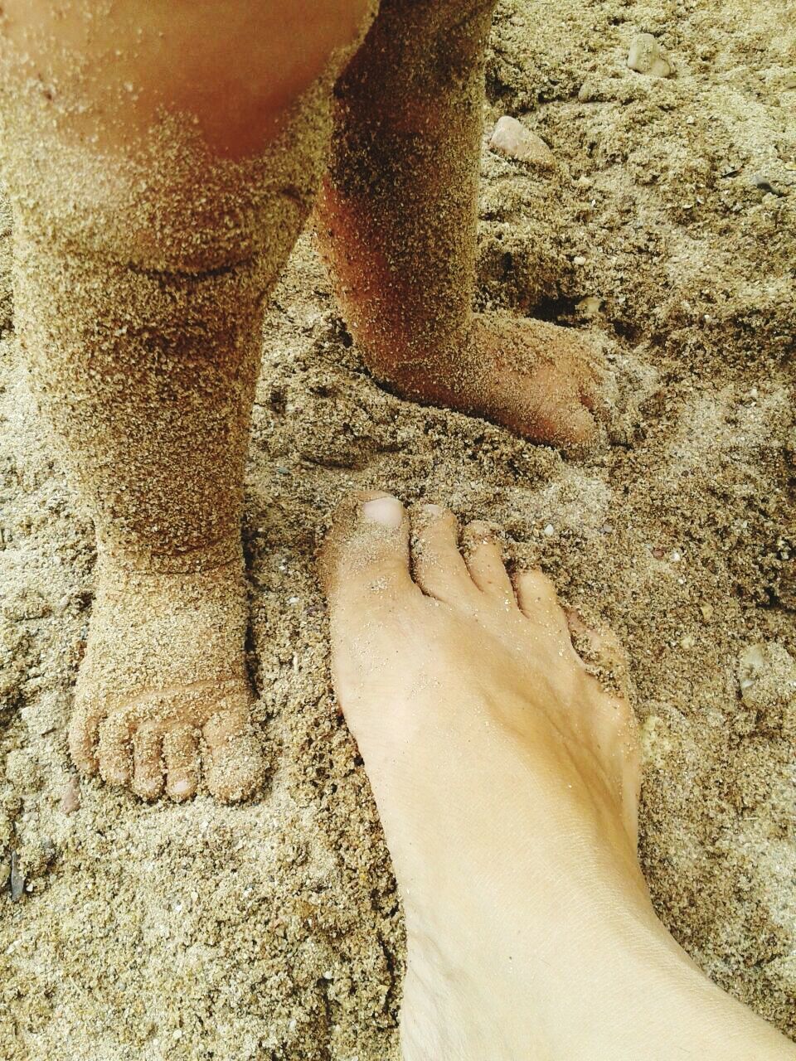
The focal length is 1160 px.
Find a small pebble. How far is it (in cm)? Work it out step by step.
Position in the image: (520, 143)
Edge pixels: (495, 128), (554, 165)
Size in pixels = √((554 − 495)² + (165 − 128)²) = 70 px
Real size ≈ 2.4 cm
Depth = focal length × real size ÷ size in pixels = 1160 × 2.4 ÷ 70 = 39.8 cm
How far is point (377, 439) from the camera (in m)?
0.331
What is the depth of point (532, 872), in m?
0.268
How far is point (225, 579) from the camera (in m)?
0.294
